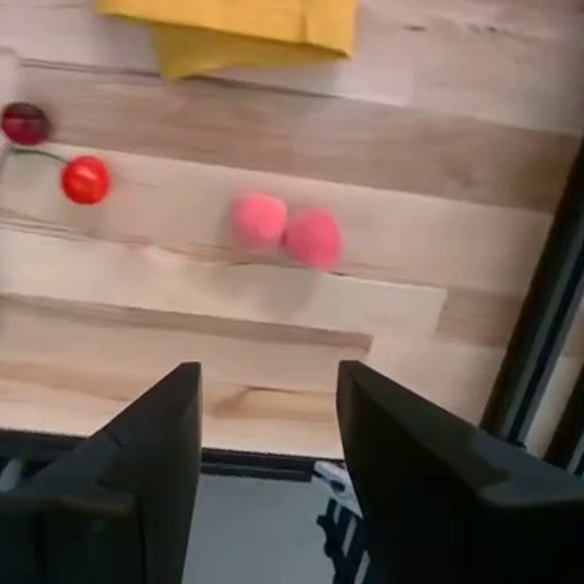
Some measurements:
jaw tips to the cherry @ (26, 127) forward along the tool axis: 7 inches
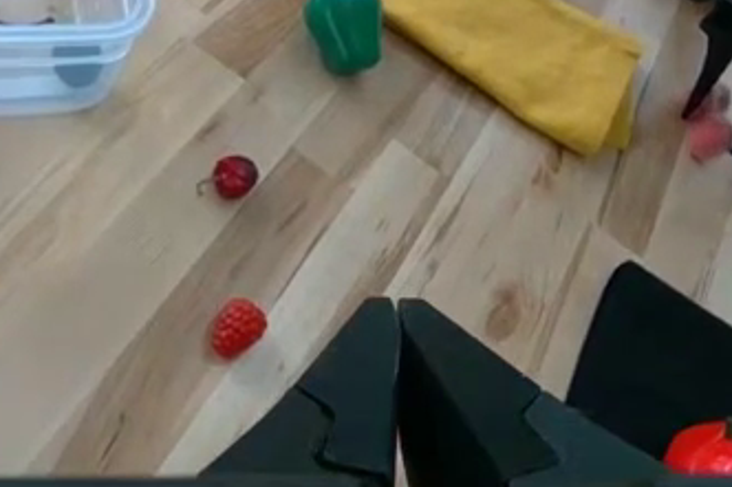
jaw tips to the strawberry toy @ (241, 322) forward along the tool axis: 8 inches
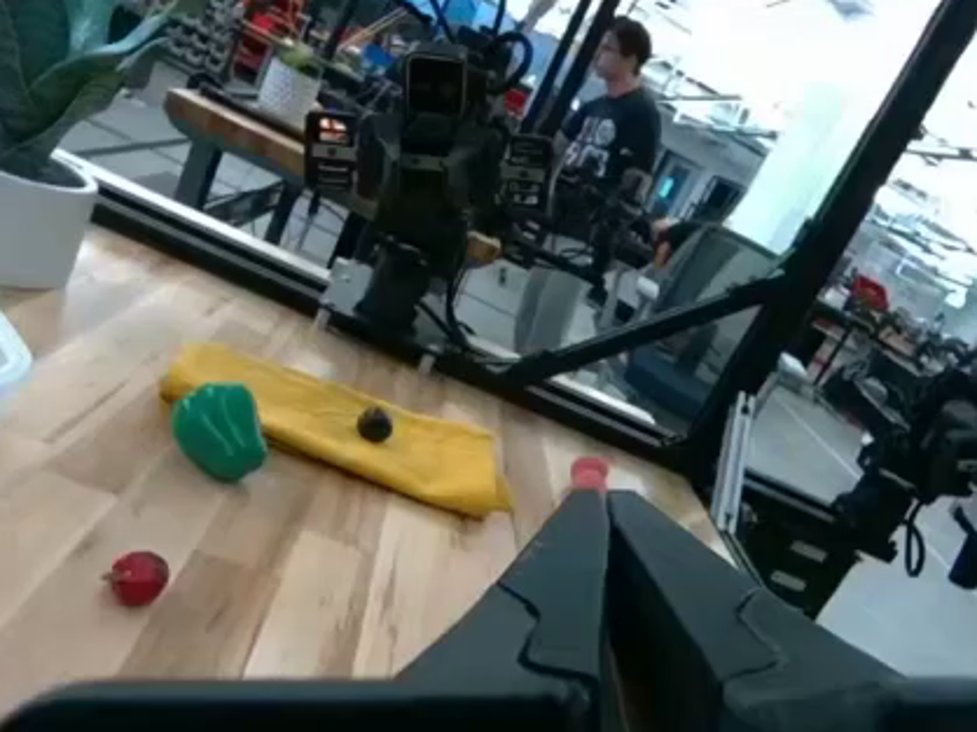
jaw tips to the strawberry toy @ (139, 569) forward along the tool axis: 7 inches
